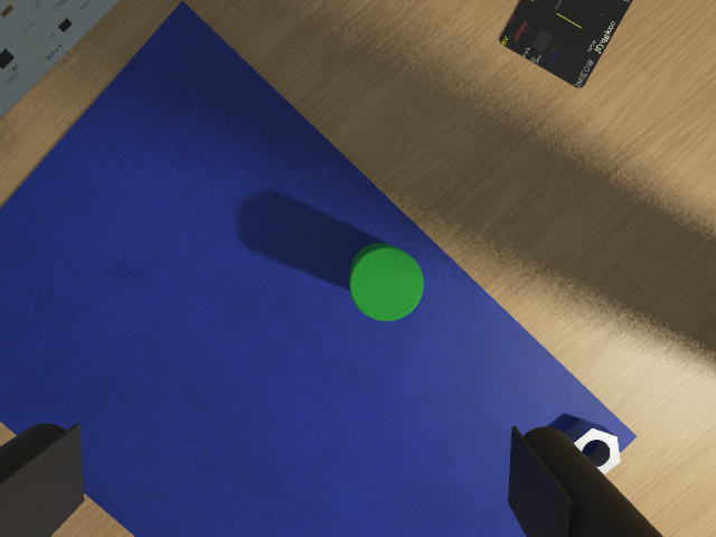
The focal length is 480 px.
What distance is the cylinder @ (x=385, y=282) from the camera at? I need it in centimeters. 21.2 cm
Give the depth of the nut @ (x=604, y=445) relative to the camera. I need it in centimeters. 27.4 cm
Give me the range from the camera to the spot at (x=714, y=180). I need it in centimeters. 27.1 cm
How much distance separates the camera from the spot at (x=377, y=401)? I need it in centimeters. 27.9 cm
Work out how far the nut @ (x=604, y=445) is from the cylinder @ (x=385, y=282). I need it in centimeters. 17.3 cm
